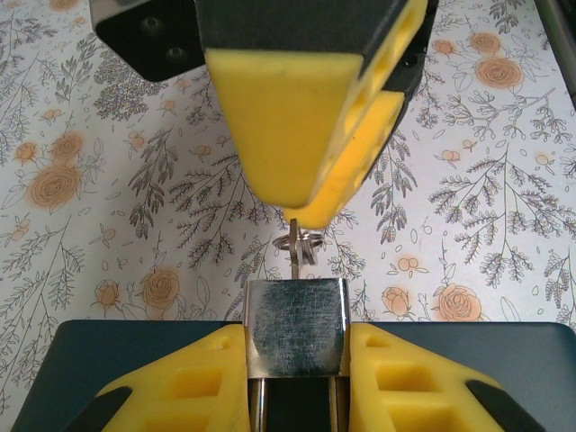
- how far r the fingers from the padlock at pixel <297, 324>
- 0.3 inches.
